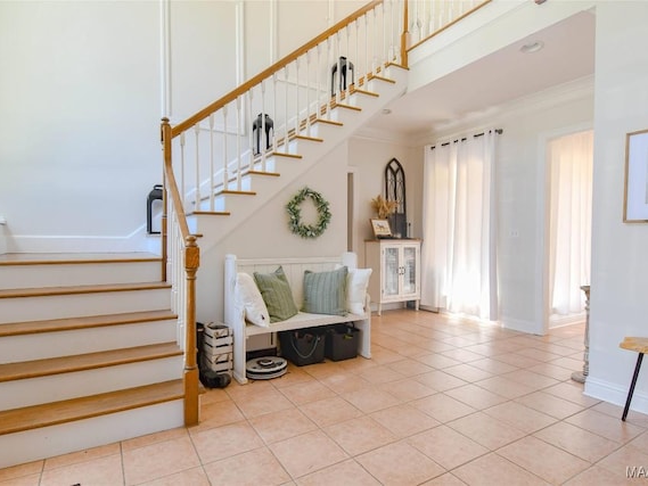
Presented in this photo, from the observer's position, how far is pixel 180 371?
8.13 feet

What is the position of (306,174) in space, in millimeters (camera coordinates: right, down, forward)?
(-173, -710, 3861)

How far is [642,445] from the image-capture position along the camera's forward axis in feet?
6.59

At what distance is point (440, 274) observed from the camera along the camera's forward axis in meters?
5.45

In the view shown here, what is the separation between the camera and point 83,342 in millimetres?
2369

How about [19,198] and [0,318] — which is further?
[19,198]

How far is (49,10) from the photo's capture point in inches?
142

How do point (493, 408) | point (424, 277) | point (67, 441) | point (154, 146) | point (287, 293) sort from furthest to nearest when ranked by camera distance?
point (424, 277) > point (154, 146) > point (287, 293) > point (493, 408) > point (67, 441)

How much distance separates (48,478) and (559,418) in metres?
2.86

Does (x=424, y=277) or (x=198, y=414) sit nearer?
(x=198, y=414)

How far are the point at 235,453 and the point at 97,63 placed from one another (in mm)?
3869

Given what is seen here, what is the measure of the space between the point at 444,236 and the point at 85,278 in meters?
4.39

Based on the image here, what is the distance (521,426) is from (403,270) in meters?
3.25

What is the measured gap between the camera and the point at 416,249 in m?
5.53

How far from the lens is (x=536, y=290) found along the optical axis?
4.27 m

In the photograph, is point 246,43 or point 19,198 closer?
point 19,198

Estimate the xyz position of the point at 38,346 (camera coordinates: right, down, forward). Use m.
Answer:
(-1.69, 0.62, 2.25)

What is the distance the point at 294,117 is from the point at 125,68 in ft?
5.97

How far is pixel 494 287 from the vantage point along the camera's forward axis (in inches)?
182

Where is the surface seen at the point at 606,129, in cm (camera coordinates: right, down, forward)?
(198, -80, 254)

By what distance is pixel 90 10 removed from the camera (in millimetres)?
3732

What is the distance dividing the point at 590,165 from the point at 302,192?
413 centimetres

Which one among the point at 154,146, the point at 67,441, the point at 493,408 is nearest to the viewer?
the point at 67,441
